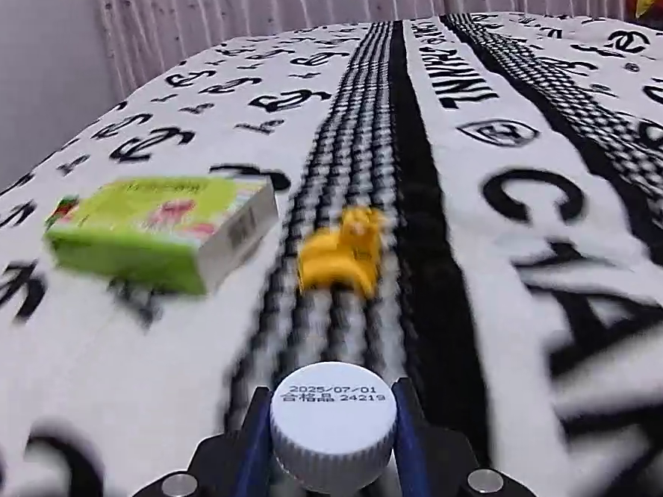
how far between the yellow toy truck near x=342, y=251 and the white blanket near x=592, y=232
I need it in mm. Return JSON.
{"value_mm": 149}

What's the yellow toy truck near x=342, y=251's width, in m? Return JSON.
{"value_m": 0.040}

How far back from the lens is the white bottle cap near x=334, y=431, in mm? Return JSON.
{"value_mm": 103}

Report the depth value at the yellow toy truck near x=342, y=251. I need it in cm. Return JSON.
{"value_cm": 22.2}

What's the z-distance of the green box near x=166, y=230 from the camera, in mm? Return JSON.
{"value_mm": 241}

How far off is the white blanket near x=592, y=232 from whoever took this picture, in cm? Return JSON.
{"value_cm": 23.8}

